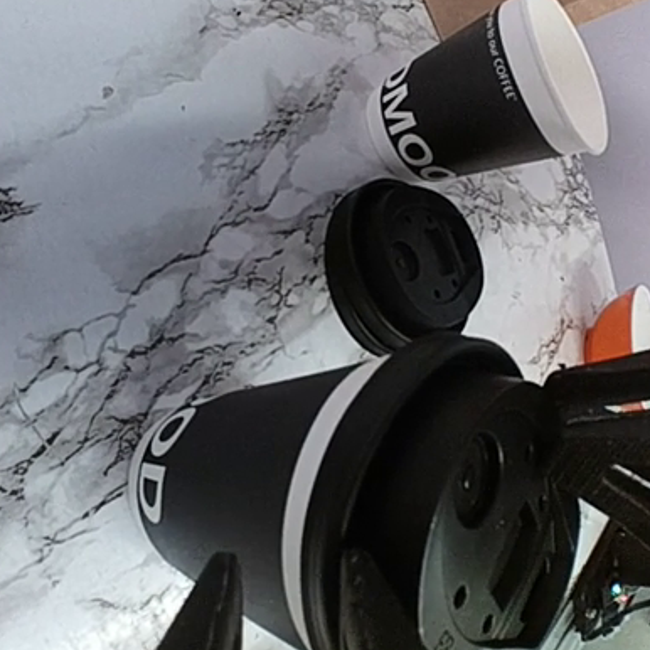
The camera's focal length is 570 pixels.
> Compared to the cup, does the black lid lie to the left or the right in this wrist-camera image?
left
> which way does the black lid move in the image to get to the cup, up or down?
up
